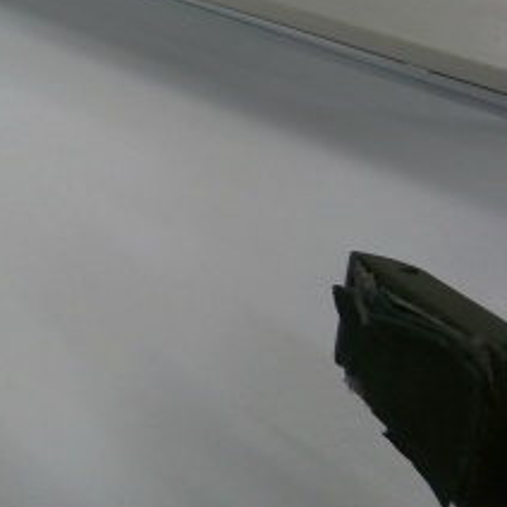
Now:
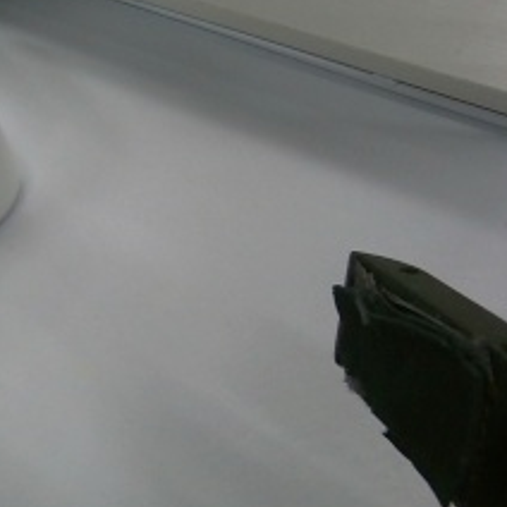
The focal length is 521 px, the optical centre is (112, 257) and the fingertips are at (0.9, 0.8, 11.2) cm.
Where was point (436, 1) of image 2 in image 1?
out of view
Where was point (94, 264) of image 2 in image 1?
[90, 254]
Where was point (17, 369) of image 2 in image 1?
[13, 364]
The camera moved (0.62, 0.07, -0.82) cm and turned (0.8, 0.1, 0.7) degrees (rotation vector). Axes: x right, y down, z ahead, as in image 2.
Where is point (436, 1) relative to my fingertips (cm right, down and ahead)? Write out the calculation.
Match in image 1: out of view, so can't triangulate
Depth by eye ~ 21.0 cm
Right of the camera ~ 13.2 cm
Down from the camera ~ -10.5 cm
Offset = (right, down, depth) - fingertips = (13.2, -10.5, 21.0) - (0.9, 0.8, 11.2) = (12.3, -11.3, 9.8) cm
Between the fingers? no
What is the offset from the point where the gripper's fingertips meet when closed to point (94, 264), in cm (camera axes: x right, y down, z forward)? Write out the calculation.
Match in image 1: (90, 254)
Lens distortion: small
With the camera's turn undone = (90, 254) rotated by (-0.8, -0.1, -0.7) degrees = (89, 262)
Disparity in x = 89 - 94 = -5 px, too small to triangulate
Depth by eye ~ 20.3 cm
Right of the camera = (x - centre x) * depth / focal length = (94 - 112) * 20.3 / 521 = -0.7 cm
Down from the camera = (y - centre y) * depth / focal length = (264 - 257) * 20.3 / 521 = 0.3 cm
Offset = (right, down, depth) - fingertips = (-0.7, 0.3, 20.3) - (0.9, 0.8, 11.2) = (-1.6, -0.5, 9.1) cm
Between the fingers? no
